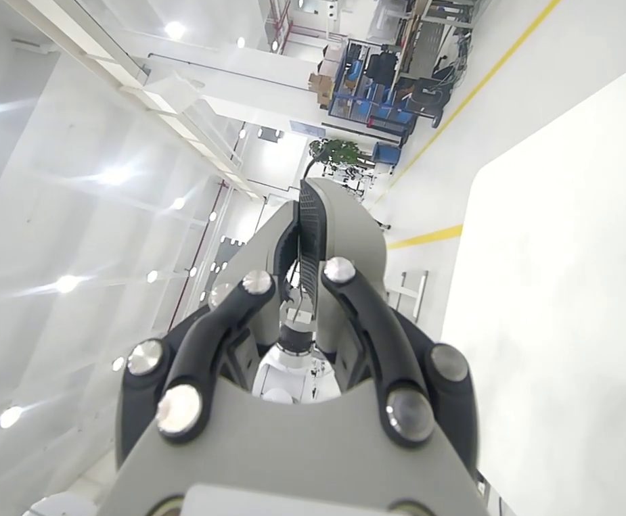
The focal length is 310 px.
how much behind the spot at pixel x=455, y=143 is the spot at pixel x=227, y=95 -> Roughly 1.97 metres.
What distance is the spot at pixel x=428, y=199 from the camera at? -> Roughly 3.38 metres.
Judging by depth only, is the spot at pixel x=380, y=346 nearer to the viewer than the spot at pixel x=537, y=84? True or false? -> True.
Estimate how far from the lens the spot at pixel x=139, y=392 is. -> Roughly 0.07 metres.
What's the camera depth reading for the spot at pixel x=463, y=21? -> Roughly 3.16 metres.
